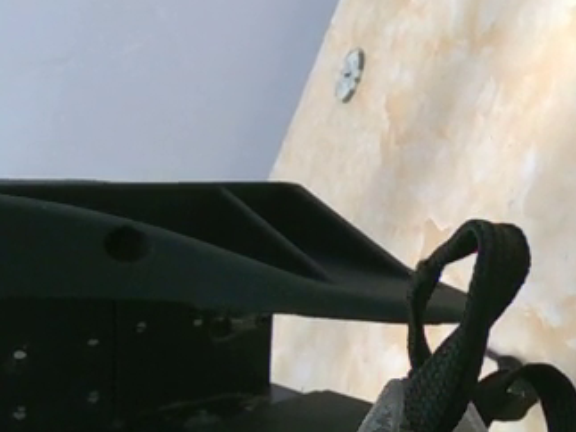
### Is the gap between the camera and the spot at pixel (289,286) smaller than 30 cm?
yes

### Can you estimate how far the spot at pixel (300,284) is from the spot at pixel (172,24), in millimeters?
about 569 mm

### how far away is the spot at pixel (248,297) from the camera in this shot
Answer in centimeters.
about 17.2 cm

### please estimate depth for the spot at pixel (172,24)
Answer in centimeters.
about 70.4 cm

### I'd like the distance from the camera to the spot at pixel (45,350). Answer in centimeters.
about 19.3 cm

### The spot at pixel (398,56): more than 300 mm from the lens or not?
yes

